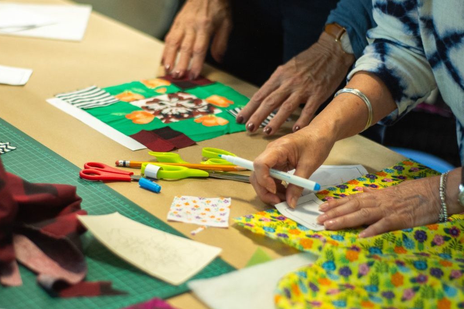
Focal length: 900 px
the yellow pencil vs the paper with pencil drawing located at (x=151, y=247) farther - the yellow pencil
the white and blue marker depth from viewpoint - 3.8 ft
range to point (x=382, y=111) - 4.2 ft
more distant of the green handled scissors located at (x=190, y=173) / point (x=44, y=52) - point (x=44, y=52)
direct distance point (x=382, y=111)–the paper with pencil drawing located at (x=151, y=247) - 1.4 ft
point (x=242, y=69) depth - 6.0 ft
